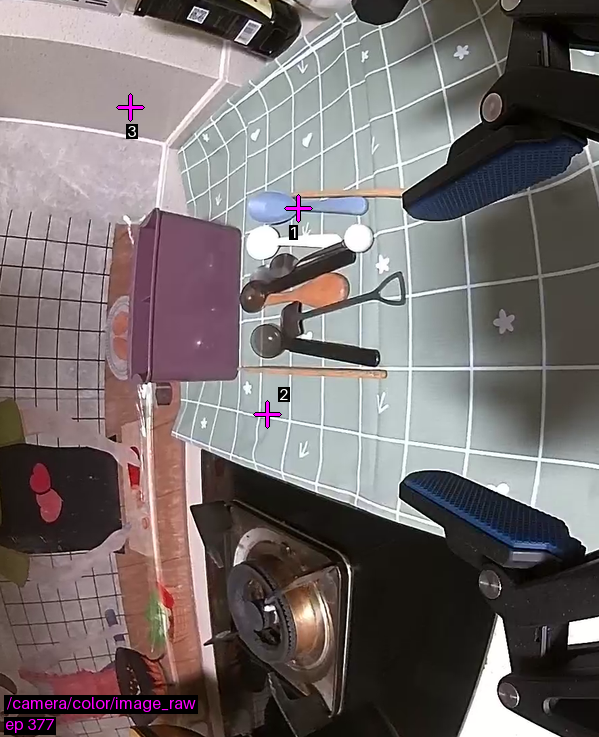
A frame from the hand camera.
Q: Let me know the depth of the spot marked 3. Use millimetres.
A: Around 462mm.
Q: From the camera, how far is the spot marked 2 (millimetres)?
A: Around 416mm.
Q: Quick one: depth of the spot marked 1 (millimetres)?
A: Around 377mm.
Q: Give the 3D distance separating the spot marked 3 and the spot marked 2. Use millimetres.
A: Around 458mm.
